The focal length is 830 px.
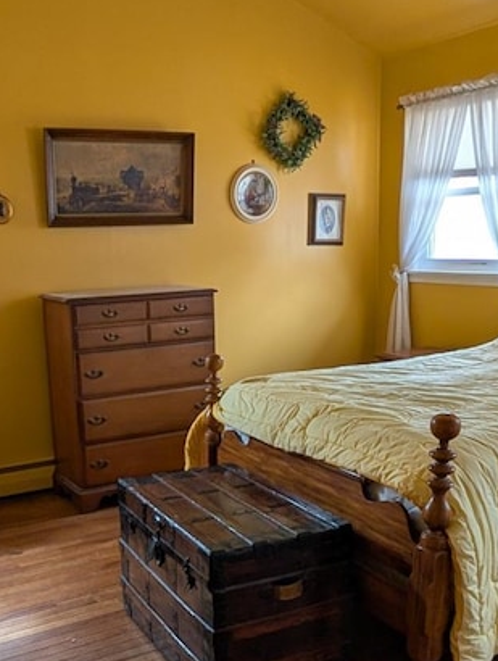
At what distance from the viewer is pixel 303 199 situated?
567 centimetres

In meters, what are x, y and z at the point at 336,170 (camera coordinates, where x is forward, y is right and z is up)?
(5.79, 0.60, 1.07)

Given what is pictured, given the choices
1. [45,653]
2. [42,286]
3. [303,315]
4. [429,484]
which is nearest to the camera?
[429,484]

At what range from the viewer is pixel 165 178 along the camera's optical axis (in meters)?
5.10

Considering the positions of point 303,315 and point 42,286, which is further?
point 303,315

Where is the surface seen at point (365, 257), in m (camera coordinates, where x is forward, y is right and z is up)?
(6.02, 0.84, 0.51)

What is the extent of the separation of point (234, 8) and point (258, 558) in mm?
3851

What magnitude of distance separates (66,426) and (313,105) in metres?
2.65

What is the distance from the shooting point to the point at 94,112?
16.1 ft

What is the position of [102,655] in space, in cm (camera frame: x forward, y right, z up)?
(288, -53, -117)

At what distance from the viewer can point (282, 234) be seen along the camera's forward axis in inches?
221

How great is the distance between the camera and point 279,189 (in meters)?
5.57

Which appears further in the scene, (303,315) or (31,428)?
(303,315)

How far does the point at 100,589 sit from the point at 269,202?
292 cm

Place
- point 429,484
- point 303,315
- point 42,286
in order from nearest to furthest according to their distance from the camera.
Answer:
point 429,484, point 42,286, point 303,315

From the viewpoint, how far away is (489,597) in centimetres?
238

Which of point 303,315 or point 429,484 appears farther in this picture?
point 303,315

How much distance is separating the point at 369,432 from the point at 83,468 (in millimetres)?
2179

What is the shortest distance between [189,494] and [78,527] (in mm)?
1472

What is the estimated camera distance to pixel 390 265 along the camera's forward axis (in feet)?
19.5

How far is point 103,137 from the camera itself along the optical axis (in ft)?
16.0

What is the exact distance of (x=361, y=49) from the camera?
581 cm

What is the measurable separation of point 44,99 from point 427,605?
356cm
